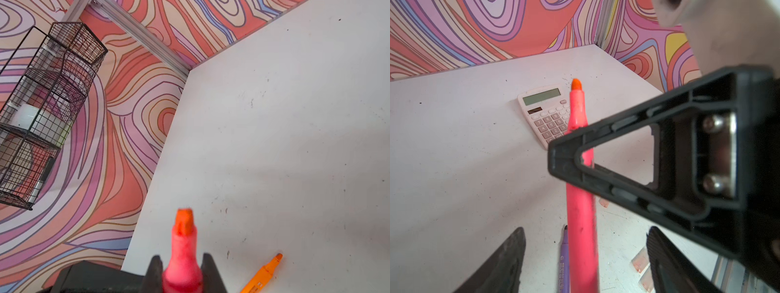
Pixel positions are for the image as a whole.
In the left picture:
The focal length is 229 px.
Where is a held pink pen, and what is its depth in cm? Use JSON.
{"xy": [181, 283], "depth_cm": 7.2}
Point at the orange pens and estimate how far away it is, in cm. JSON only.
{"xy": [257, 283], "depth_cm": 28.1}
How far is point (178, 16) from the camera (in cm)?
65.8
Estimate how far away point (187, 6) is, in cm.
62.1
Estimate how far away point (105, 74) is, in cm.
67.7
